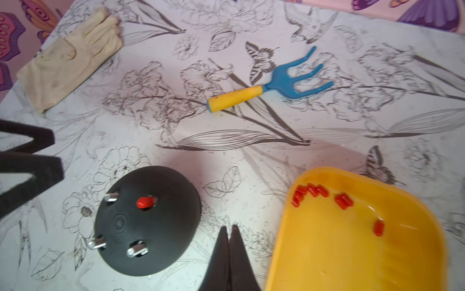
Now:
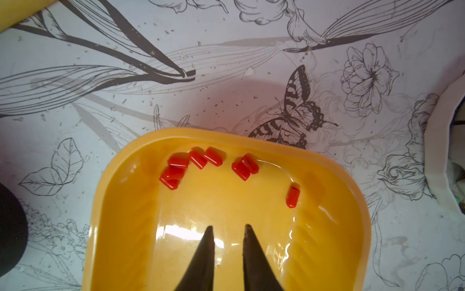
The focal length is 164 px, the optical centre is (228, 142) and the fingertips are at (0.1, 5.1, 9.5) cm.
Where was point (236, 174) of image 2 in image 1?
[337, 205]
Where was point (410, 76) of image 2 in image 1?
[454, 161]
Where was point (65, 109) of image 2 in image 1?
[236, 151]
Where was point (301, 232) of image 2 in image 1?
[390, 256]
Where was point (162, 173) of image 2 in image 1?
[293, 195]
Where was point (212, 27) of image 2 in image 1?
[320, 119]
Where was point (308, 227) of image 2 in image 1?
[394, 250]
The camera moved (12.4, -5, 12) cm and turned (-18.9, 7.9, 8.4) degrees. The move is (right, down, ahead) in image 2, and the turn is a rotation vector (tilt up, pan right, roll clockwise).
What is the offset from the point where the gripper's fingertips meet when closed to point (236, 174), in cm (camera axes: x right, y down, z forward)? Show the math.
Match in image 1: (337, 205)
Lens distortion: small
Without the rotation = (337, 205) rotated by (18.9, -7.9, -8.4) degrees = (306, 133)
Shift in x = 306 − 236 = 70 px
Pixels from centre = 306 − 228 = 78 px
Depth = (focal length × move right − pixels from centre × move ahead) ÷ shift = (164 × 12.4 − 78 × 12) ÷ 70 = (2033.6 − 936) ÷ 70 = 1097.6 ÷ 70 = 15.7 cm
Right of the camera ≈ 0.8 cm
Down from the camera ≈ 2.8 cm
Offset = (right, down, depth) − fingertips = (0.8, 2.8, 15.7) − (0.1, 5.1, 9.5) = (0.7, -2.3, 6.2) cm
Would closing now pinch that exact spot? no
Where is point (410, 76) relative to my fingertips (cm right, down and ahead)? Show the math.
Match in image 1: (454, 161)
Lens distortion: small
Without the rotation = (454, 161) rotated by (18.9, -7.9, -8.4) degrees = (403, 79)
Shift in x = 403 − 410 = -7 px, too small to triangulate
Depth by eye ≈ 16.0 cm
Right of the camera ≈ 17.9 cm
Down from the camera ≈ -6.0 cm
Offset = (right, down, depth) − fingertips = (17.9, -6.0, 16.0) − (0.1, 5.1, 9.5) = (17.8, -11.1, 6.5) cm
Would closing now pinch that exact spot? no
